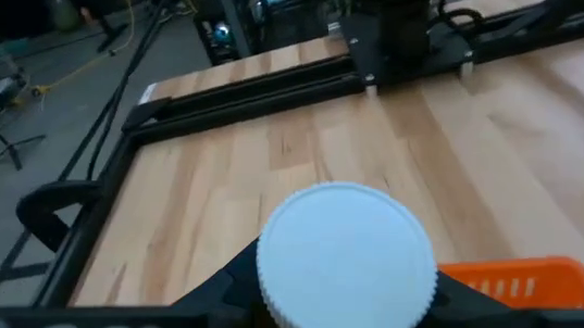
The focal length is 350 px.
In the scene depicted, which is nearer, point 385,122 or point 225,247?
point 225,247

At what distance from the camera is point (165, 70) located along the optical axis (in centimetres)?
294.2

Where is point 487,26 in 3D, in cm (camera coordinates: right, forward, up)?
(23.5, 42.9, 16.5)

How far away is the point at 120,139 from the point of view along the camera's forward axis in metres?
0.46

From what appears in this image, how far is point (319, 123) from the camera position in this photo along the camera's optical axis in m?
0.40

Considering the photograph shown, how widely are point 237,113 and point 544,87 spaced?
1.091 ft

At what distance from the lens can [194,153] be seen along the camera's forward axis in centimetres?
42.4

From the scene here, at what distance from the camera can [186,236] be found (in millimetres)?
323

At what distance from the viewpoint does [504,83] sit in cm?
37.2

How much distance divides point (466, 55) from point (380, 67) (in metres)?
0.09

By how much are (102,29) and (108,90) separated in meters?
1.97

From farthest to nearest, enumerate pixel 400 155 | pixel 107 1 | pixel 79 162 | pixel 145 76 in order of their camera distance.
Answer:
pixel 107 1
pixel 145 76
pixel 79 162
pixel 400 155

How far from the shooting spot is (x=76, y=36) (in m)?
4.55

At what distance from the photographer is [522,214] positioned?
25.4 cm

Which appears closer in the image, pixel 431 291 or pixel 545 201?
pixel 431 291

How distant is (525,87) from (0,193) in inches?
109.70

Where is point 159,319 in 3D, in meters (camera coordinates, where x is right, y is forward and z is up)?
(-0.013, 0.034, -0.016)

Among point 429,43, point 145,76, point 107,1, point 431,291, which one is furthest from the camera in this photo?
point 107,1

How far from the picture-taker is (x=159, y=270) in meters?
0.30

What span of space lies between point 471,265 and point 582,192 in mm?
144

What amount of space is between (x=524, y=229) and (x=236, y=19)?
166.0 centimetres

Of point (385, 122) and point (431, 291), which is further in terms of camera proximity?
point (385, 122)

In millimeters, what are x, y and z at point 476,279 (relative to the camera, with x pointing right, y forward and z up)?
(96, 181, -60)
